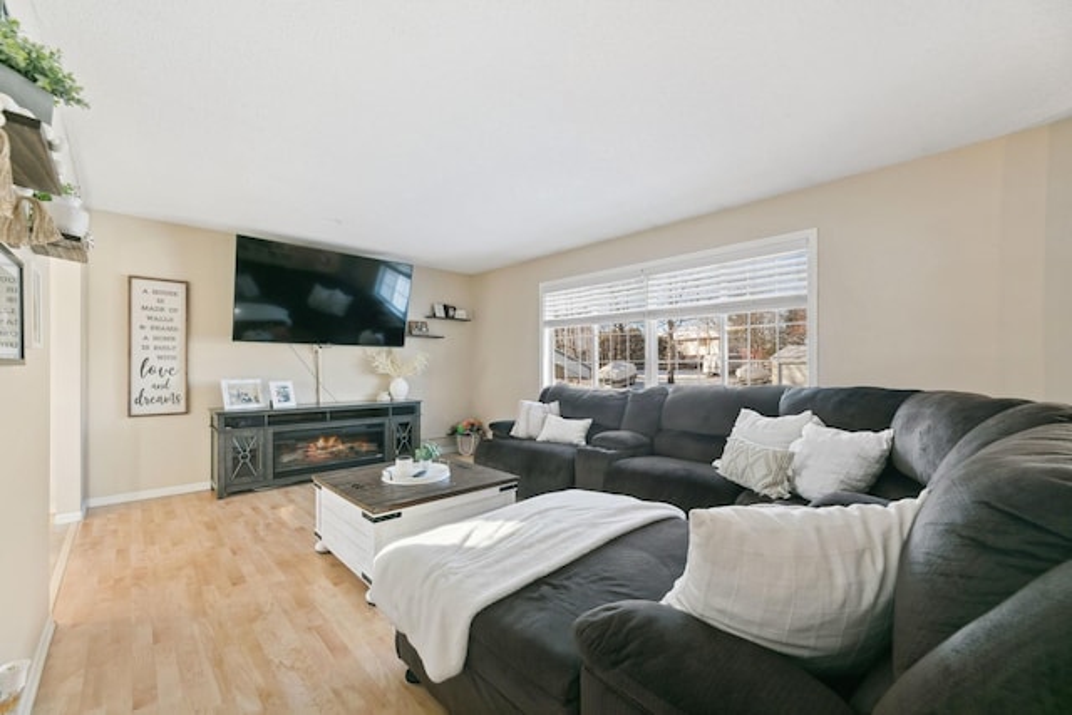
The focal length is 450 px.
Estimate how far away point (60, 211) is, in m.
1.27
